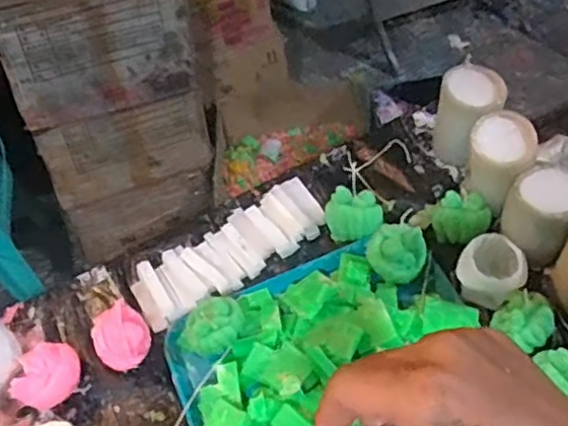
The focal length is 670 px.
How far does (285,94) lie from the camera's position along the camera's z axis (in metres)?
1.67

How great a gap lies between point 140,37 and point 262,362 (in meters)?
0.77

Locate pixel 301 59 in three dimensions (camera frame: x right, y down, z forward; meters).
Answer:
(0.056, -0.487, 2.129)

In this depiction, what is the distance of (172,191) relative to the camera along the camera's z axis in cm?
160.0

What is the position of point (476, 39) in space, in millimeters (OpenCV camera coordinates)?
(580, -524, 2014)

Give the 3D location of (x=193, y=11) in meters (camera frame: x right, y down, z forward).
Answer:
(-0.203, -0.450, 1.507)

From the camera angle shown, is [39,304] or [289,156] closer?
[39,304]

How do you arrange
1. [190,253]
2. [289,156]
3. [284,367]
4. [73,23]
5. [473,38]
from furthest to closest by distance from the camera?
1. [473,38]
2. [289,156]
3. [73,23]
4. [190,253]
5. [284,367]

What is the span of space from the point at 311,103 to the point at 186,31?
0.47 m

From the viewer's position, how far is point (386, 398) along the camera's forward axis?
30.0 cm

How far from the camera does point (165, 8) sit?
1.27 m

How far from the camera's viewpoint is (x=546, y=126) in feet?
5.49

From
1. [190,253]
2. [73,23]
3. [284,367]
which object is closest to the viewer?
[284,367]

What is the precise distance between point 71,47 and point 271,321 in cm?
72.3

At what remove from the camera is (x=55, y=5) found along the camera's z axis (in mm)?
1189

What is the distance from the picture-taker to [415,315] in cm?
76.2

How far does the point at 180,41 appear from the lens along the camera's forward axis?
132.0cm

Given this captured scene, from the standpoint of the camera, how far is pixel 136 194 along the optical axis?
1567mm

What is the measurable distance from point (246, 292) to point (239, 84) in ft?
2.96

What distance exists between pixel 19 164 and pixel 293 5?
0.98 m

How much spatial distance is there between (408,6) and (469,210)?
3.804 ft

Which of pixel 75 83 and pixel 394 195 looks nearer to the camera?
pixel 394 195

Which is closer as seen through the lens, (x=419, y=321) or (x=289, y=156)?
(x=419, y=321)
